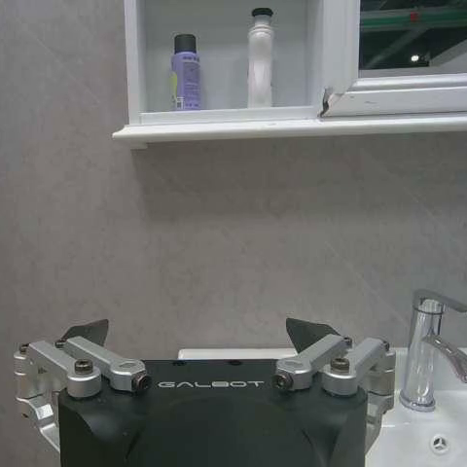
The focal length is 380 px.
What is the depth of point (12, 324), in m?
0.71
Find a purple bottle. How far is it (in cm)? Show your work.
Location: (187, 74)
Edges: (184, 34), (188, 110)
Apparent span = sqrt((188 - 184)^2 + (110 - 34)^2) = 76 px
Actual span ≈ 11.2 cm
Distance from the camera = focal length * actual span / apparent span = 380 * 11.2 / 76 = 56.0 cm
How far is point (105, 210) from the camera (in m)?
0.67
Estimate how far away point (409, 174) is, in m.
0.62
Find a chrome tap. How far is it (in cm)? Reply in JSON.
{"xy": [431, 344], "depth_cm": 55.9}
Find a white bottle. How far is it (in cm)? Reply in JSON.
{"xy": [260, 59], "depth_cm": 54.6}
